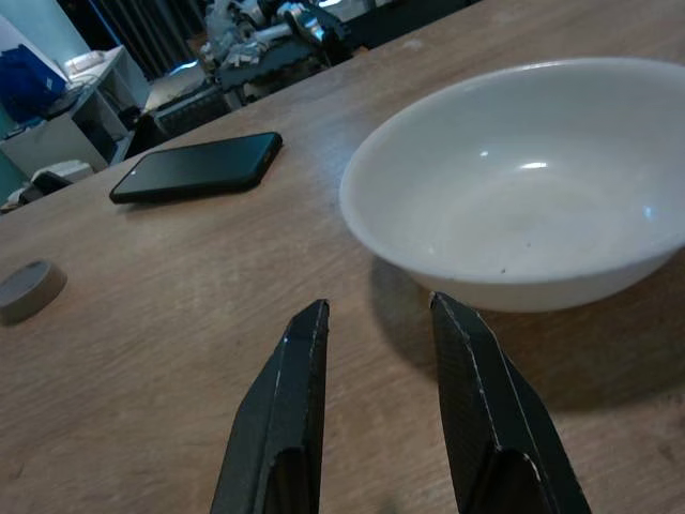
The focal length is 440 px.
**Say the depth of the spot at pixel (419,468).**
The camera is 153 millimeters from the spot at pixel (419,468).

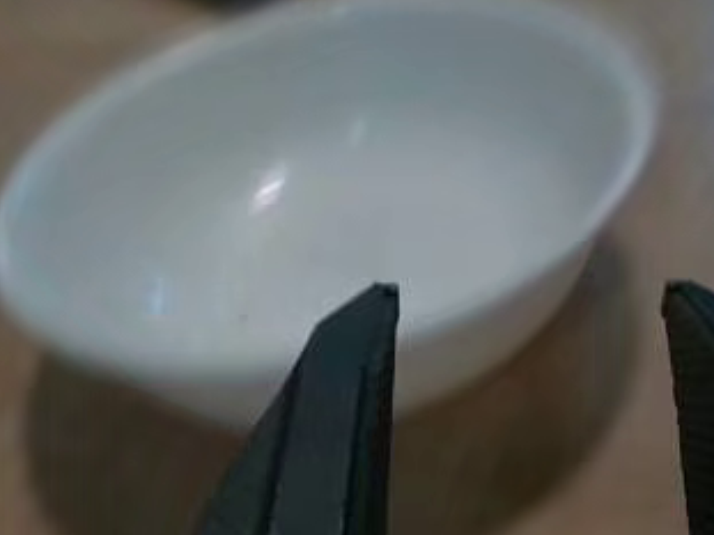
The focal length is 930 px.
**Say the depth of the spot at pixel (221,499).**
The camera is 76 millimeters from the spot at pixel (221,499).

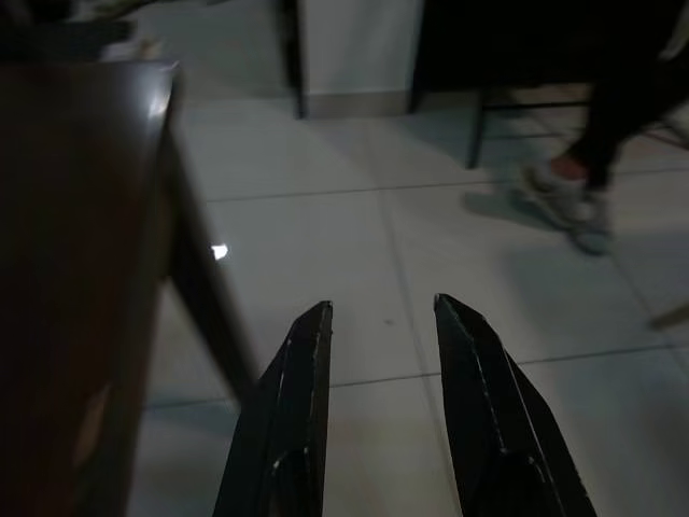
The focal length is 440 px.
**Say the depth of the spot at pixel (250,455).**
The camera is 64 millimeters from the spot at pixel (250,455).

